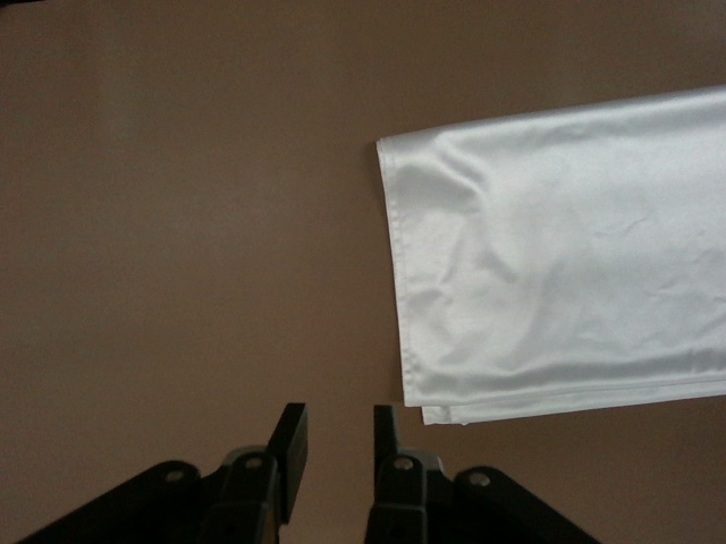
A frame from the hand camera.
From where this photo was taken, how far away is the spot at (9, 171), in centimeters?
Around 52.4 cm
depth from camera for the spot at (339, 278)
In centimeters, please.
Around 52.6 cm
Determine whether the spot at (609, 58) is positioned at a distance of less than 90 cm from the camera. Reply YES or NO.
YES
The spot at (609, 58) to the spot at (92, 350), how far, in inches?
Around 27.7 in
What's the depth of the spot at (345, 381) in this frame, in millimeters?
Around 543 mm
